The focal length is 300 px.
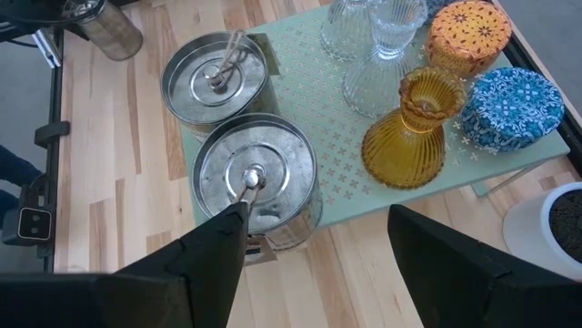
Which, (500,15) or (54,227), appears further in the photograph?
(54,227)

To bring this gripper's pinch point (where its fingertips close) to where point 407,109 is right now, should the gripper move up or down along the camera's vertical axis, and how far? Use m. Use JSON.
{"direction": "up", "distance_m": 0.052}

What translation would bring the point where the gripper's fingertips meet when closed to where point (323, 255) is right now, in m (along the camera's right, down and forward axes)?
(0.030, 0.096, 0.266)

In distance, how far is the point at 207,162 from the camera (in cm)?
18.0

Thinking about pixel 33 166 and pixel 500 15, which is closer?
pixel 500 15

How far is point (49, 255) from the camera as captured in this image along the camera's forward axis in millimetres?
420

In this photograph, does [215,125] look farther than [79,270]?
No

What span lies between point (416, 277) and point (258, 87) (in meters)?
0.149

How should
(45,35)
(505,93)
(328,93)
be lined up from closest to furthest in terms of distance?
(505,93)
(328,93)
(45,35)

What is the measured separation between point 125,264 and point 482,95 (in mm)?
456

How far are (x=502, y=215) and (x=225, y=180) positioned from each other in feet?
1.174

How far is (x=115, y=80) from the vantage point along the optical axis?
1.712ft

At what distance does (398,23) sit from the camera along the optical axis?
0.649ft

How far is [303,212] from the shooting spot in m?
0.169

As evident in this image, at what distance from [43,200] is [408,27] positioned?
542 mm

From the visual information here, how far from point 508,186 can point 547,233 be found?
9.3 cm

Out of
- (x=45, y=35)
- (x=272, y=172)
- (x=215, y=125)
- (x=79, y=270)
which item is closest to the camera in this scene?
(x=272, y=172)

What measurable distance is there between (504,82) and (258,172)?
0.198m

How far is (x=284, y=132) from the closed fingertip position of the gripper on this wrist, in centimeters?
8.2

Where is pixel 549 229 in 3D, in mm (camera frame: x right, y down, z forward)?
(257, 64, 291)

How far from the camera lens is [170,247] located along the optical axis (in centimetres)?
7.0

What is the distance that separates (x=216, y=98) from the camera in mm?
201

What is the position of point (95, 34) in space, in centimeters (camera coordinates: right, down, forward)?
(-32.0, -21.3, 47.7)

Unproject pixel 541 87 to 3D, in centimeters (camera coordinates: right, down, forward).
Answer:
(18.6, -5.8, 21.7)

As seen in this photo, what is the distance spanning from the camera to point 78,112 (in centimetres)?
50.7

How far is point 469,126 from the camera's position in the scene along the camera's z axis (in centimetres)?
23.5

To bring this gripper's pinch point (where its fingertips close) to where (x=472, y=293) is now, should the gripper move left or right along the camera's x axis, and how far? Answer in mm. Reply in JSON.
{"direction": "right", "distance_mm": 29}
